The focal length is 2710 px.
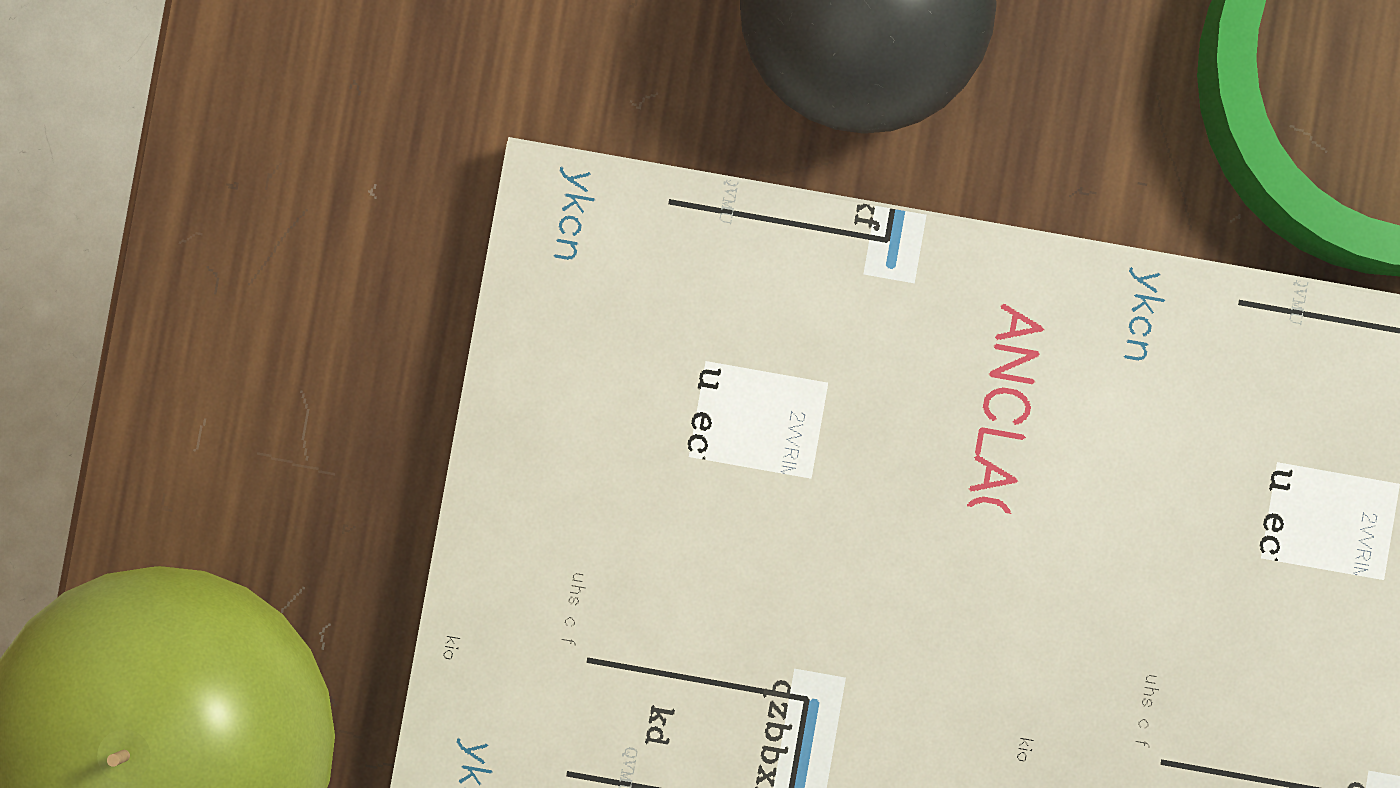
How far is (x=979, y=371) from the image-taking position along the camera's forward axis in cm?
61.1

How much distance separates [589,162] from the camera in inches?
24.14

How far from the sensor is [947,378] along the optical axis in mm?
611

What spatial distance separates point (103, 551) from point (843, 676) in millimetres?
173

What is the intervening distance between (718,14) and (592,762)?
17.5 cm

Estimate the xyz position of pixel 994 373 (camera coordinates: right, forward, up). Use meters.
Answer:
(0.066, 0.611, 0.005)

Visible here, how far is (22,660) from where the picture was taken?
56.7 cm

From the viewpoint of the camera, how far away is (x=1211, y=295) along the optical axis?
612 mm

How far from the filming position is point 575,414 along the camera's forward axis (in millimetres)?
611

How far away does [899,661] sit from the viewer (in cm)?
60.8

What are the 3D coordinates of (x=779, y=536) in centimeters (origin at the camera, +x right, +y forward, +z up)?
(1.8, 61.0, -3.2)

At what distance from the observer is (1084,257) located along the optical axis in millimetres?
612

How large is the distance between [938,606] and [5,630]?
0.785 m

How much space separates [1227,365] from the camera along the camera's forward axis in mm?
611

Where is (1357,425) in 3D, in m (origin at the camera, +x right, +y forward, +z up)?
(0.148, 0.611, -0.007)

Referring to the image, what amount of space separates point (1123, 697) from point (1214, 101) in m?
0.136

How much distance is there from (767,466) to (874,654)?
0.048 meters
